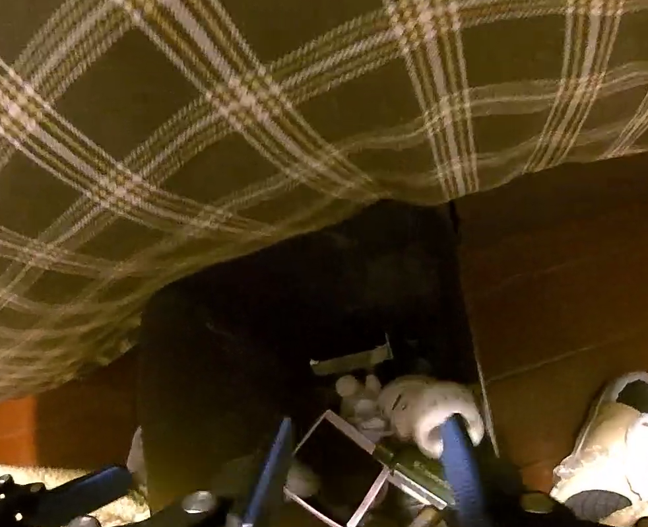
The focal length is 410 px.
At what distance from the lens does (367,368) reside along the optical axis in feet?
1.063

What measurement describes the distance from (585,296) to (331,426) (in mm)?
256

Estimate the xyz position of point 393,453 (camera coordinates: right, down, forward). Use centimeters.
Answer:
(5.5, 15.2, 29.9)

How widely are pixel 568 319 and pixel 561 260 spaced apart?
0.189 ft

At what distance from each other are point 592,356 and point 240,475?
32.4 centimetres

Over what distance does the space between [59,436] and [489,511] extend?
65.4 cm

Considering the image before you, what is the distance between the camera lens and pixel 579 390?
28.7cm

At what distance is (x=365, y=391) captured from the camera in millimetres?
317

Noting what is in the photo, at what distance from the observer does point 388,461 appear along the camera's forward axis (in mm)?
296

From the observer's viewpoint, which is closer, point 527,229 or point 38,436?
point 527,229

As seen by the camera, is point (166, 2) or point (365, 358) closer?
point (166, 2)

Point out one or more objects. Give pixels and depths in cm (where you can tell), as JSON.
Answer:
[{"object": "white shoe", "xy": [622, 448]}, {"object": "dark bin", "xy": [206, 368]}, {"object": "plaid tablecloth", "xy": [299, 58]}, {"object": "pink-edged box", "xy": [338, 487], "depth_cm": 29.5}, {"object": "roll", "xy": [424, 408]}]

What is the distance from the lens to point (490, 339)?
333mm

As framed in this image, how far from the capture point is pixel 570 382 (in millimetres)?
293

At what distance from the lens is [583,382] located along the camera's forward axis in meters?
0.288

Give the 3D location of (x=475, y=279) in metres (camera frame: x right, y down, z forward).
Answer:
(0.140, 0.012, 0.360)

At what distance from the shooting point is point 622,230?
320 mm

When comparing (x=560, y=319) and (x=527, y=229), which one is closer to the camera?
(x=560, y=319)
